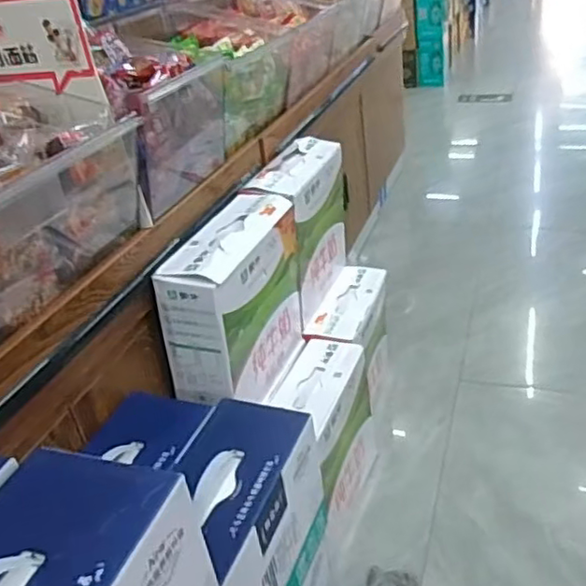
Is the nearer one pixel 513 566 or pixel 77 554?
pixel 77 554

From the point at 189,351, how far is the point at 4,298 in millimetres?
293

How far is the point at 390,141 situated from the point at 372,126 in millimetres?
251

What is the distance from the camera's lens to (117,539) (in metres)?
0.436

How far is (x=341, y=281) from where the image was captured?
1.281 m

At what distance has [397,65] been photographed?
2.018m

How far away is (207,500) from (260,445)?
10.0 cm

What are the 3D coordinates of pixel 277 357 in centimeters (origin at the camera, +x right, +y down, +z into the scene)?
(-2.3, 10.6, 105.5)

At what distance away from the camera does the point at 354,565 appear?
104.3 centimetres

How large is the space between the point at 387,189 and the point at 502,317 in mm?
720

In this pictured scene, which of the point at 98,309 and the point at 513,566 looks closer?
the point at 98,309

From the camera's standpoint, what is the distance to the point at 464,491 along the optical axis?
113.2cm

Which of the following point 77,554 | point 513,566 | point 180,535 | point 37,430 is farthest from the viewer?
point 513,566

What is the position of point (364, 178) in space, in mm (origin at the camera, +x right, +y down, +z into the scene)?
(209, -332, 1787)

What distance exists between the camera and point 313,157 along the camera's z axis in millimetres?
1147

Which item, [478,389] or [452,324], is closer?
[478,389]

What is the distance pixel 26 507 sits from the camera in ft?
1.550

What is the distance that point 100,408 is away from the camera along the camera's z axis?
827mm

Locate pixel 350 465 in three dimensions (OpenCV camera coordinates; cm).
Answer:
(10.7, 30.8, 112.0)

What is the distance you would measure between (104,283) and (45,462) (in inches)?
12.84

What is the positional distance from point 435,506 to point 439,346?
44.1cm

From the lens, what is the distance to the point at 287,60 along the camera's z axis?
3.973 feet

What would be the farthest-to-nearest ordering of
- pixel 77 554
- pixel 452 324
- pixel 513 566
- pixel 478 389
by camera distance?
pixel 452 324, pixel 478 389, pixel 513 566, pixel 77 554
